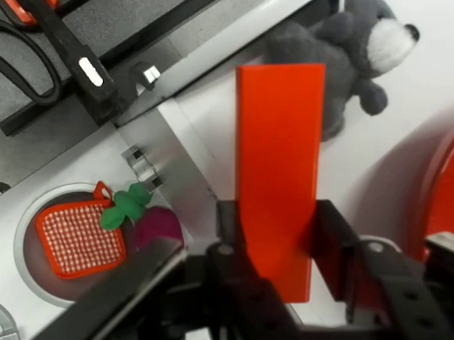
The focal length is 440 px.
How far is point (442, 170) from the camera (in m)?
0.168
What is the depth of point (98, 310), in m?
0.099
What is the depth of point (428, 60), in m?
0.216
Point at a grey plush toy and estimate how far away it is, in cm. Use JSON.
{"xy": [359, 41], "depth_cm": 16.6}
